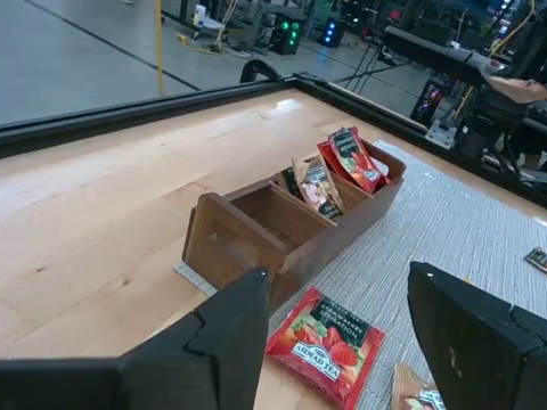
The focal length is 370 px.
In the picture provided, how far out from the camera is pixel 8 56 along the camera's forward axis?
2.540 m

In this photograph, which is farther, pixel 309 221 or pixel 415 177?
pixel 415 177

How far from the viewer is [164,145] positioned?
42.2 cm

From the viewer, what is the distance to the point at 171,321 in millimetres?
239

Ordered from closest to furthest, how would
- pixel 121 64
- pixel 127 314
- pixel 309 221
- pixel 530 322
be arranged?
pixel 530 322 → pixel 127 314 → pixel 309 221 → pixel 121 64

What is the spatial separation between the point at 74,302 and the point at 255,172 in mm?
243

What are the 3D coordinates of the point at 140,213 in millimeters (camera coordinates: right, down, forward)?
(-110, 7, 315)

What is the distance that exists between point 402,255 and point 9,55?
305.4cm

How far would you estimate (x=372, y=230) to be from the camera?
0.397m

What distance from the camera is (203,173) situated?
39.5 centimetres

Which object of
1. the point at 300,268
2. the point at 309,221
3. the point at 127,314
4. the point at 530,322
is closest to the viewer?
the point at 530,322

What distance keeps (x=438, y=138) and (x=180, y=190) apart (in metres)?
0.537

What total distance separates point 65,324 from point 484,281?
0.377 m

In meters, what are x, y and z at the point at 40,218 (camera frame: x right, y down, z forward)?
(-0.169, 0.010, 0.279)

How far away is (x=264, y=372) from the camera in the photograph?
0.226m

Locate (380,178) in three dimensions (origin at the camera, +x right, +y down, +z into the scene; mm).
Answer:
(113, -28, 382)

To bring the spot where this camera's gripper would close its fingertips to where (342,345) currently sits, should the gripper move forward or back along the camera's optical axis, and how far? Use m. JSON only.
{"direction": "forward", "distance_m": 0.142}

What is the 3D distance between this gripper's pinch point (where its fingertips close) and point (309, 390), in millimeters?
149

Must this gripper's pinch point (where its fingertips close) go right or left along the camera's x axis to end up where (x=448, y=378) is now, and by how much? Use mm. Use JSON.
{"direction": "right", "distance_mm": 20}

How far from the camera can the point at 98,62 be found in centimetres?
289.4

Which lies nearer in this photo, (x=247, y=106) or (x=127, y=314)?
(x=127, y=314)

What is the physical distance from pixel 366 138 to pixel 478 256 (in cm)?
29.8

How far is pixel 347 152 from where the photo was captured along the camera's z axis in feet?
1.245

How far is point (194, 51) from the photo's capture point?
3925 mm

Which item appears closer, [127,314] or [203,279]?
[127,314]

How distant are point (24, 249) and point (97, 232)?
45 millimetres

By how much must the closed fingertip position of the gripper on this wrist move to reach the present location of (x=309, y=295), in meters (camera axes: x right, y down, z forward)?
(0.010, 0.050, 0.175)
